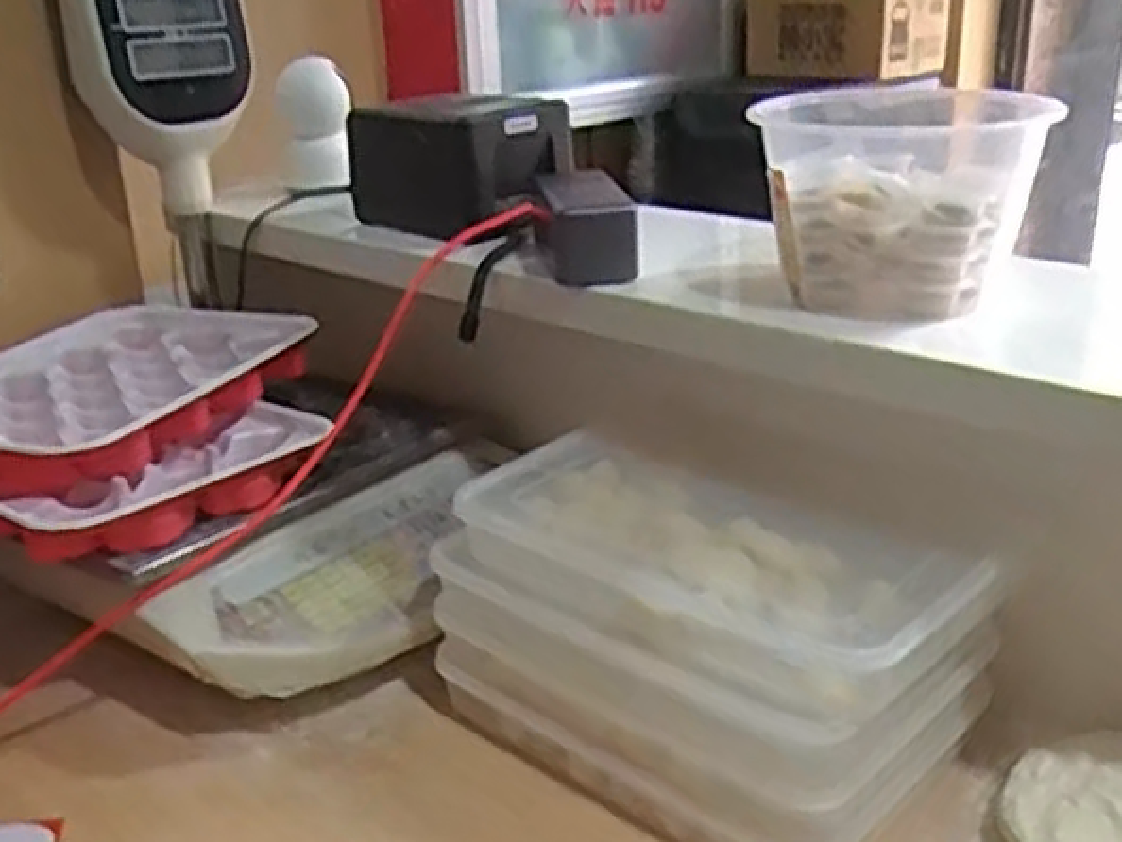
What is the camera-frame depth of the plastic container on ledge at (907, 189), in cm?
68.2
